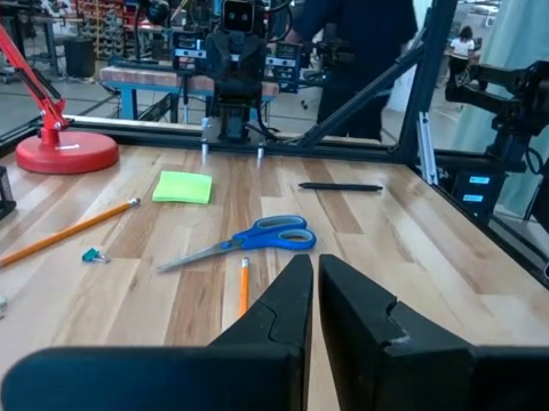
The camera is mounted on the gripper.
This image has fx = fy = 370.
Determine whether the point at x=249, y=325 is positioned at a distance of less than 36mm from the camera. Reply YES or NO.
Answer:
NO
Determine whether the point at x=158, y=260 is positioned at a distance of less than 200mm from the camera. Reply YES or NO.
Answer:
NO
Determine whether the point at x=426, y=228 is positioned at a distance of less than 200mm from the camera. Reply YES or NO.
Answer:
NO
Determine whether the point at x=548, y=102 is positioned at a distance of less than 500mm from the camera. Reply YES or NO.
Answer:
NO
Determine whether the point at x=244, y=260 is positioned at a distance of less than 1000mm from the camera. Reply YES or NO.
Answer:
YES
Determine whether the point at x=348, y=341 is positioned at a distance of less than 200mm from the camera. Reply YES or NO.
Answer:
YES
